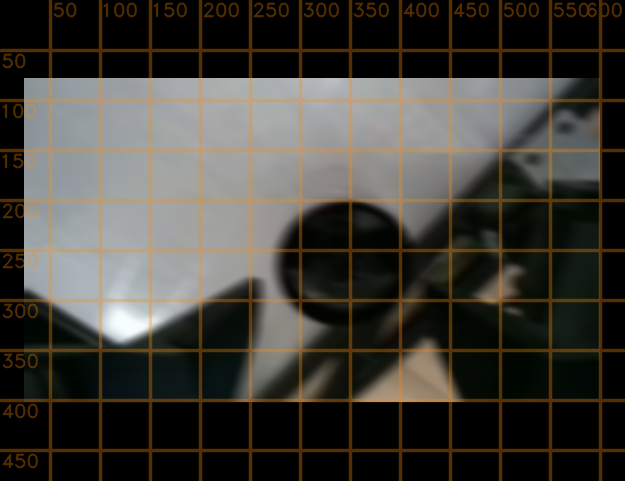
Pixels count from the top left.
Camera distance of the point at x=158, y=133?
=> about 22.4 cm
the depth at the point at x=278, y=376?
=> about 28.7 cm
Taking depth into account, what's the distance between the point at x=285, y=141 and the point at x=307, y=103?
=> about 3.2 cm
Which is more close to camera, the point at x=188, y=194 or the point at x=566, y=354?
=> the point at x=566, y=354
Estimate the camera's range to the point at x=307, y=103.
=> about 21.4 cm
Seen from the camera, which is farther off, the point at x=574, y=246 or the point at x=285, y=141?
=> the point at x=285, y=141
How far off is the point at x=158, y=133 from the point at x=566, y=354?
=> about 26.0 cm
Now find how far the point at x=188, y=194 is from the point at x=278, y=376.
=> about 19.0 cm
